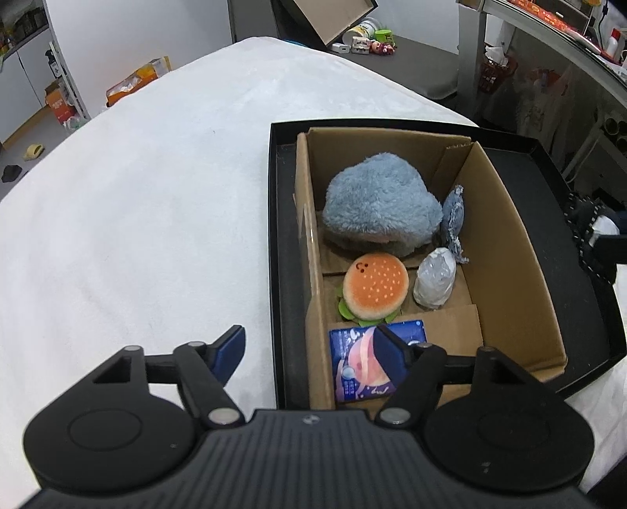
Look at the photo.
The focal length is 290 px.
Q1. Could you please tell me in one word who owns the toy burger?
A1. Unknown

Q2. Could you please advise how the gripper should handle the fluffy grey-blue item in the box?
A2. Grip it gently but securely.

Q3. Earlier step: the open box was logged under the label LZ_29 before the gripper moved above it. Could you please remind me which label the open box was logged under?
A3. The open box was logged under the label LZ_29.

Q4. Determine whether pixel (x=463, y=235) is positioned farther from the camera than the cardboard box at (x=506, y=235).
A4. Yep

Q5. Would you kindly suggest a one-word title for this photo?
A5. Unpacking

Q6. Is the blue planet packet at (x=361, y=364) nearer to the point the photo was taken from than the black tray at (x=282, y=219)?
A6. Yep

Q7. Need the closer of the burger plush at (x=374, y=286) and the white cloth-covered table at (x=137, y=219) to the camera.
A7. burger plush

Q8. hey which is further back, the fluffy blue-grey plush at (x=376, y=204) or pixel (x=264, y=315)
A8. pixel (x=264, y=315)

